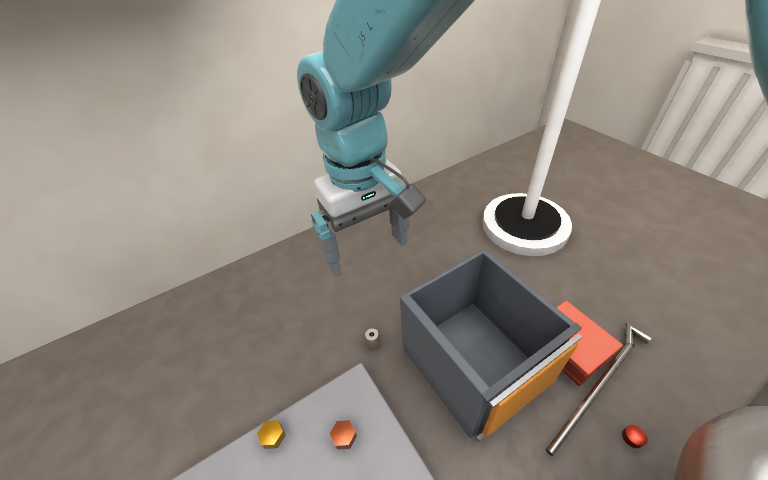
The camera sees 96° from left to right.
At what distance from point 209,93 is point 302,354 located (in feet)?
3.165

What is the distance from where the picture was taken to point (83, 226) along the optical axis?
1181 millimetres

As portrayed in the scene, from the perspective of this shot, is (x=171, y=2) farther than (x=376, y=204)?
Yes

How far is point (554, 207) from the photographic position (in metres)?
0.858

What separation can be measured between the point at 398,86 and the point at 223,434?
1.424 metres

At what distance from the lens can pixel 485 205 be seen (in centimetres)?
92.0

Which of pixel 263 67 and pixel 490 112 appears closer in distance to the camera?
pixel 263 67

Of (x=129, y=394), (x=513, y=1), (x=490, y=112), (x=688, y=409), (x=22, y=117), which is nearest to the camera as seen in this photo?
(x=688, y=409)

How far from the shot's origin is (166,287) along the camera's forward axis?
4.869 ft

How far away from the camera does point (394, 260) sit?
80.2 centimetres

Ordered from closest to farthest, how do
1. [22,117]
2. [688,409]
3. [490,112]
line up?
[688,409]
[22,117]
[490,112]

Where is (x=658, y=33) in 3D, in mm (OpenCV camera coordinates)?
(1212, -912, 1538)

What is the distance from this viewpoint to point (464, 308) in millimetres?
678

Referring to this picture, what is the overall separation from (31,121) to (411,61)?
1233 millimetres

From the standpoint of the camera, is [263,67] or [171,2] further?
[263,67]

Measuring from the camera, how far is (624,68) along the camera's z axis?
5.600 feet

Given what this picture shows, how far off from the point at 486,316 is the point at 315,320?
335 millimetres

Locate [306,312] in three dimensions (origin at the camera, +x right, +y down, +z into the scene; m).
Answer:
(-0.159, 0.149, 0.715)

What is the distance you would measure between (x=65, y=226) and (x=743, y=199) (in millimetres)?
1973

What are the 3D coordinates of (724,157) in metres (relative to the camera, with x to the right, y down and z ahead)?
(1.419, -0.344, 1.452)

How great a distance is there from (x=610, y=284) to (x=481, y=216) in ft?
1.038

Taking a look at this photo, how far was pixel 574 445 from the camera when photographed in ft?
1.692

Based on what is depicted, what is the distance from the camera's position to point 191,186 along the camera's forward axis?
51.13 inches
